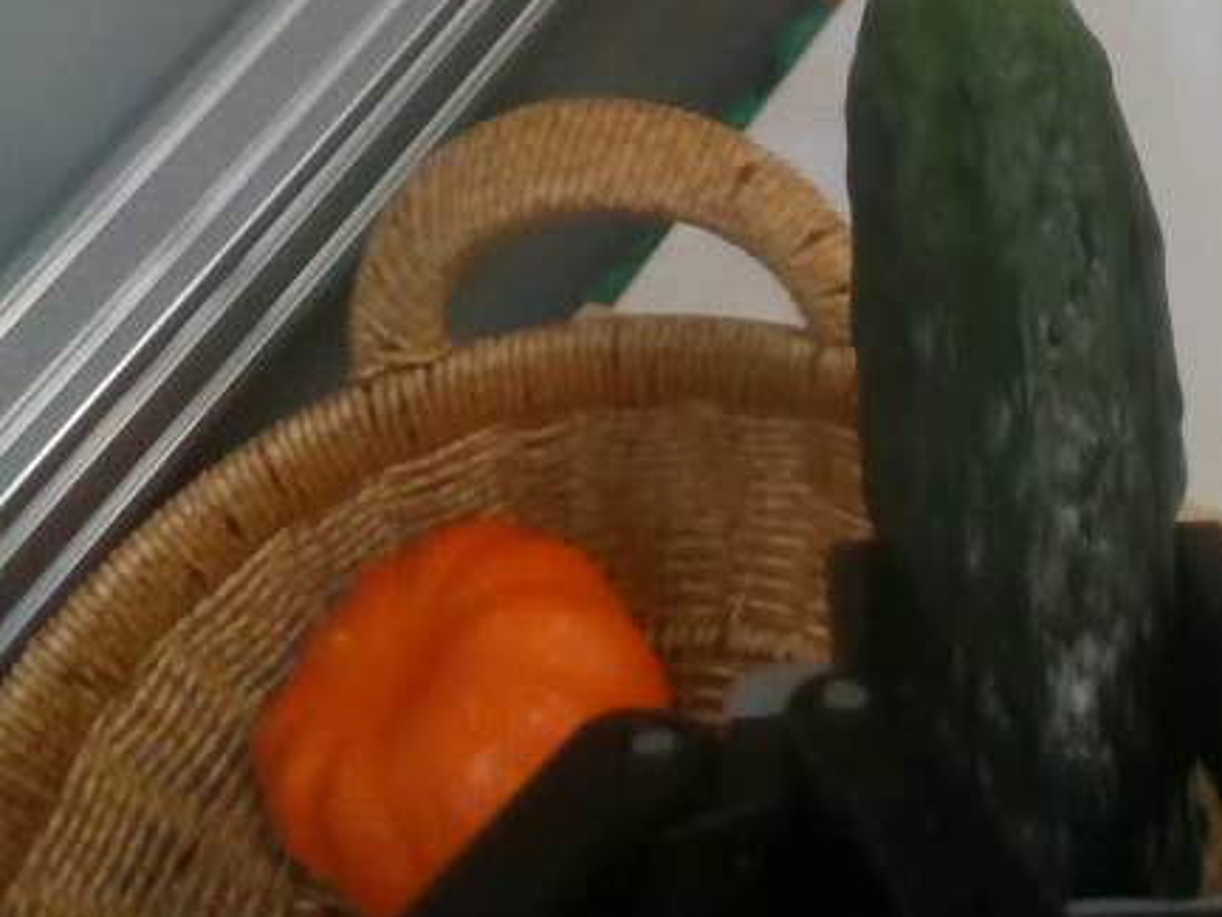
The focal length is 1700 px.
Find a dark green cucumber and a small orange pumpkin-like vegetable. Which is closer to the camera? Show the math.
Dark green cucumber: at (1023, 404), depth ≈ 16.2 cm
Small orange pumpkin-like vegetable: at (458, 701), depth ≈ 31.8 cm
Depths: 16.2 < 31.8
Answer: dark green cucumber
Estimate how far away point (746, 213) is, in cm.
32.8
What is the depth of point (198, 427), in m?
0.458
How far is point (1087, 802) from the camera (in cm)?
15.5
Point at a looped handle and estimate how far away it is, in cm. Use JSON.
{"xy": [588, 207], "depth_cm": 33.6}
